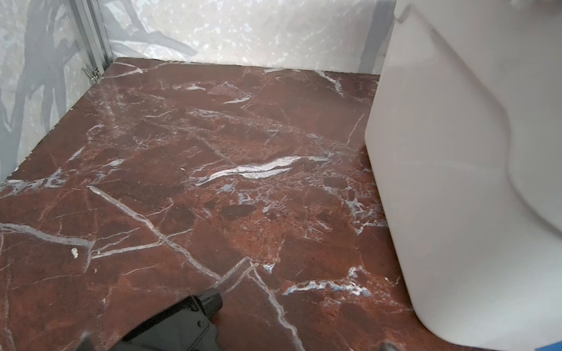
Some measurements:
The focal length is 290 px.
the surface at (391, 3) depth value (cm): 39
closer to camera (the surface at (412, 275) vs the surface at (386, 114)): surface at (412, 275)
measured depth of the surface at (315, 216) (cm): 23
the surface at (121, 95) or the surface at (343, 302) farther away: surface at (121, 95)
the surface at (193, 324) range from camera (cm): 14
Distance (the surface at (412, 275), the surface at (121, 95)) (cm): 33
